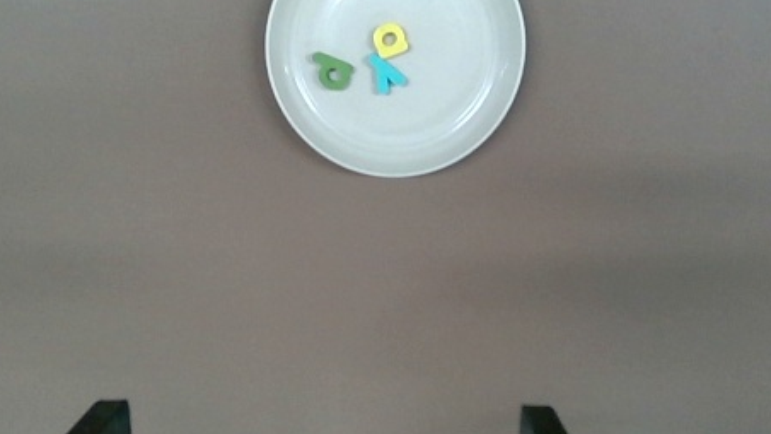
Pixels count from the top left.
Depth reading at the dark green letter near x=330, y=70 (inches)? No need to be exact. -> 21 inches
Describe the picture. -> A white plate holding three colourful letter shapes sits on a plain grey-brown surface, with two dark gripper tips at the bottom edge.
If I wanted my jaws lined up with the yellow rounded letter near x=389, y=41, how far would I slide sideways (inches)? No need to be exact. -> Right by 1 inch
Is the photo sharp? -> It's a little soft and grainy, but the main objects are clear enough to make out.
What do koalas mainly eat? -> Eucalyptus leaves
Camera view: the dark green letter near x=330, y=70 left or right of the gripper? -> Left
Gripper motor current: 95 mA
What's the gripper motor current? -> 95 mA
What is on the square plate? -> The plate is actually round, and it has three small letter shapes on it.
